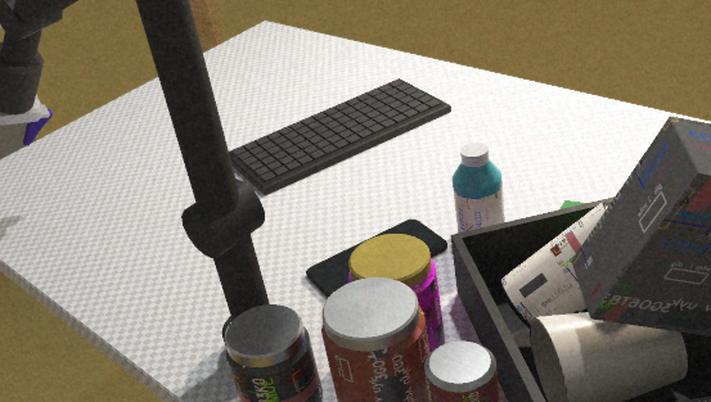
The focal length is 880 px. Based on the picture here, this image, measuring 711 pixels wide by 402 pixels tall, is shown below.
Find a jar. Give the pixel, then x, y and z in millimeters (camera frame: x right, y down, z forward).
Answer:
(378, 360), at (19, 129, 710)

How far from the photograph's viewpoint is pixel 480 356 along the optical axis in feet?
2.163

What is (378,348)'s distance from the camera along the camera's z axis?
70.8 cm

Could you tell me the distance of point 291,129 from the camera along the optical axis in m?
1.267

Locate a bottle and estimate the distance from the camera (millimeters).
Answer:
[477,189], 950 millimeters

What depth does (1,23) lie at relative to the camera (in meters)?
1.002

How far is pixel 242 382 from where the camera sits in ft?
2.546

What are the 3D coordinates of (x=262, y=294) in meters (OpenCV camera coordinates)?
(-0.091, 0.092, 0.856)

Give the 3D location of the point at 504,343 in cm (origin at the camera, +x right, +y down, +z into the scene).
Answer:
(12.6, 12.1, 75.1)

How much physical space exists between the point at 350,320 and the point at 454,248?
0.659 feet

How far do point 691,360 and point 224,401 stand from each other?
427 mm

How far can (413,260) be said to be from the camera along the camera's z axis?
805 millimetres

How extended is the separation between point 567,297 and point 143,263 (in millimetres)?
530

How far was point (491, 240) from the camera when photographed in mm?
895

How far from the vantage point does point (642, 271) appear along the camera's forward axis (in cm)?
65.1
